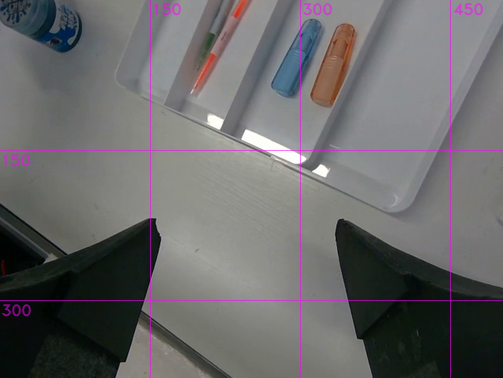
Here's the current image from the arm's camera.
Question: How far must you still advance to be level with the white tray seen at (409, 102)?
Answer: 18.0 centimetres.

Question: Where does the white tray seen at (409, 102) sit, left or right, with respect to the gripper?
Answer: Right.

